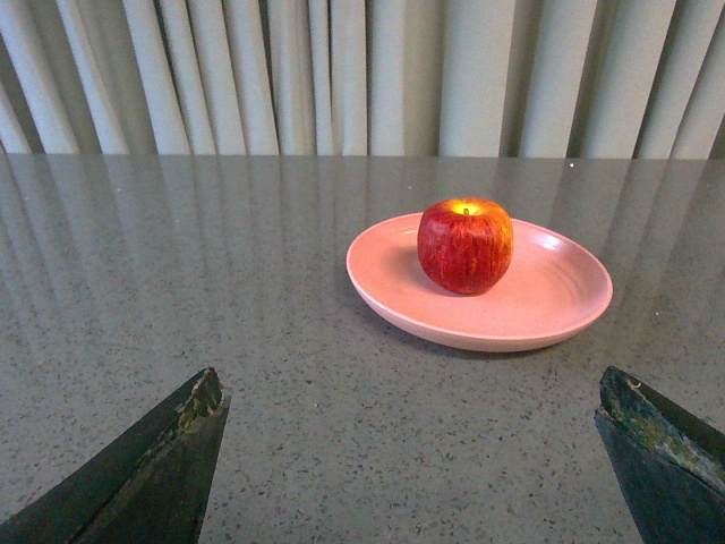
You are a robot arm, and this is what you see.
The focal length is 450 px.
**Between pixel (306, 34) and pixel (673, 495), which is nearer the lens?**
Pixel (673, 495) is nearer.

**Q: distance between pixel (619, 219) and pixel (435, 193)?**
I get 21.1 centimetres.

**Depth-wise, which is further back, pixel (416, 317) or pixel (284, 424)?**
Pixel (416, 317) is further away.

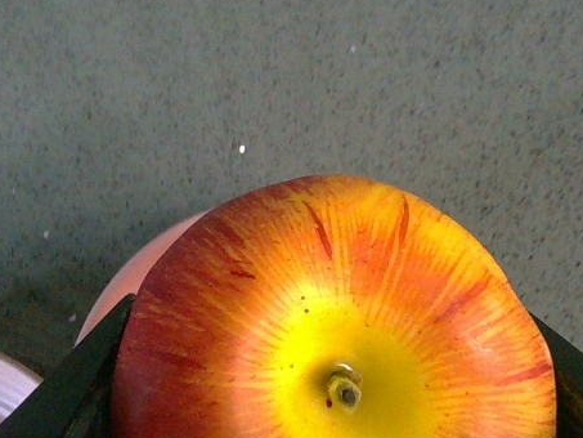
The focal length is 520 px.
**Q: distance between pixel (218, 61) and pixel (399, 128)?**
I get 10.6 centimetres.

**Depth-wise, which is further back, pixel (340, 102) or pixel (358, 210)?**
Pixel (340, 102) is further away.

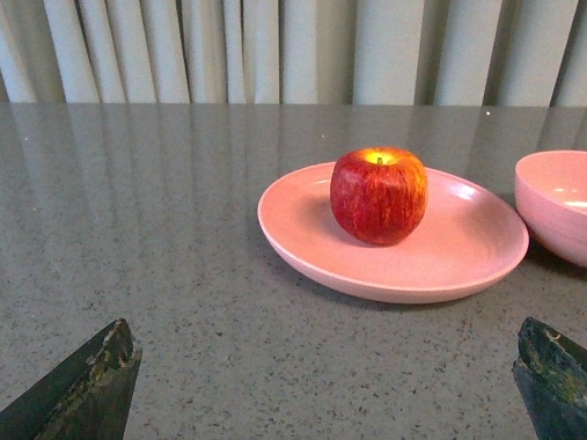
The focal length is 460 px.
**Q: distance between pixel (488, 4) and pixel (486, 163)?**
I get 27.4 centimetres.

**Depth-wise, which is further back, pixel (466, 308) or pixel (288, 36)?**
Pixel (288, 36) is further away.

